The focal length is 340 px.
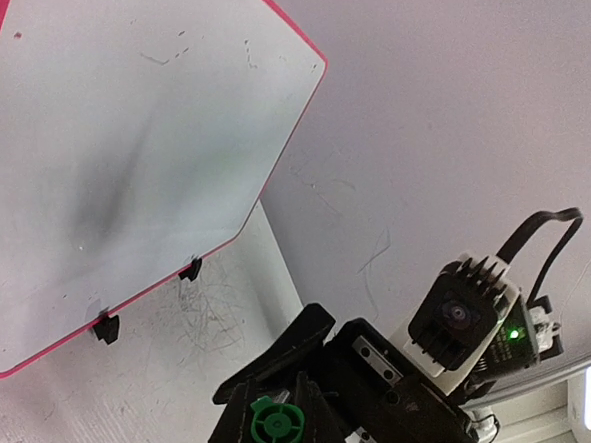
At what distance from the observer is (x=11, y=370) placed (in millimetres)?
168

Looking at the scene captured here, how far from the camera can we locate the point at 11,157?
0.111m

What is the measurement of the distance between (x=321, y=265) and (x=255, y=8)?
589mm

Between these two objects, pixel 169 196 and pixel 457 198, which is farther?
pixel 457 198

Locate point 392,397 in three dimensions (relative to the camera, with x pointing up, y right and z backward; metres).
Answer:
(-0.098, 0.055, -0.168)

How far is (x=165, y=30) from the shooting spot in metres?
0.154

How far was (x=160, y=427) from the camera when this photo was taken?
29.9 cm

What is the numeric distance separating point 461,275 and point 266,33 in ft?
0.755

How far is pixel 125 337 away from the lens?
309 millimetres

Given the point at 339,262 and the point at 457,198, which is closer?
the point at 457,198

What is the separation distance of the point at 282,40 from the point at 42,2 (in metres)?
0.227

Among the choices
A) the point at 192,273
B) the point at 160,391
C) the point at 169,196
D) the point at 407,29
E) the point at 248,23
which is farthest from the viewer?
the point at 407,29

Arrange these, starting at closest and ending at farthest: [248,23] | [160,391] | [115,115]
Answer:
1. [115,115]
2. [248,23]
3. [160,391]

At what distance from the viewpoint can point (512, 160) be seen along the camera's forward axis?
1.909 ft

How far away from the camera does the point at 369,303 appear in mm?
723

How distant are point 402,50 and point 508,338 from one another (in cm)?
60.2

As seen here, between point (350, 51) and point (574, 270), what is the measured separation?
0.671m

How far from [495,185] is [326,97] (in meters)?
0.391

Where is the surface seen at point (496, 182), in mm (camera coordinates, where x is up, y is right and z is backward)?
(77, 404, -600)

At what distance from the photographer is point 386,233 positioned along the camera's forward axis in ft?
2.255

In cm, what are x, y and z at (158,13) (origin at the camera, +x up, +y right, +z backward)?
(10.6, -6.9, -14.1)

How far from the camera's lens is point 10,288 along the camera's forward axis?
14.4 cm

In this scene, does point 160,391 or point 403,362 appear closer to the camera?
point 403,362
